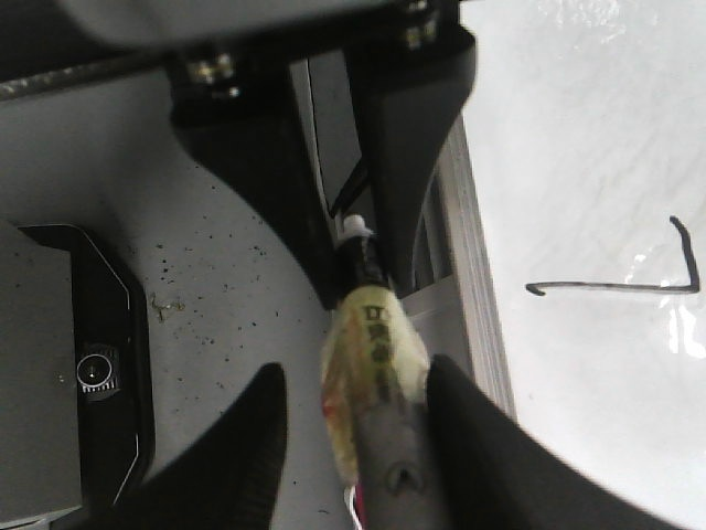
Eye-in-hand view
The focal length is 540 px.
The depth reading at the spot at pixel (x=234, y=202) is 43 inches.
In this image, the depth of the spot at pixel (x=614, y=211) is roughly 10 inches.
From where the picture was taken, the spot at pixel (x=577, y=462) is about 10 inches away.
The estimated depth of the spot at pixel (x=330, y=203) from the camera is 26 inches.
